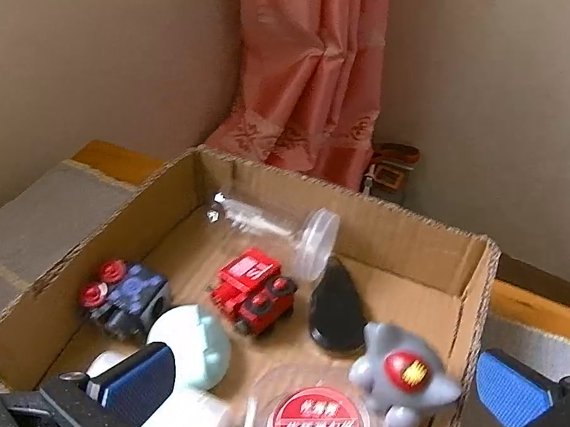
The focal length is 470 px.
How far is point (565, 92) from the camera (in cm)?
83.6
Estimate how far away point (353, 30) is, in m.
0.682
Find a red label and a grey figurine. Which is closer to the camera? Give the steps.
Red label: pixel (317, 424), depth ~ 23.0 cm
Grey figurine: pixel (401, 373), depth ~ 20.6 cm
Depths: 20.6 < 23.0
Closer to the camera: grey figurine
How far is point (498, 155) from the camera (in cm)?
98.9
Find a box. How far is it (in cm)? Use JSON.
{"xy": [423, 276], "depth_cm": 36.6}
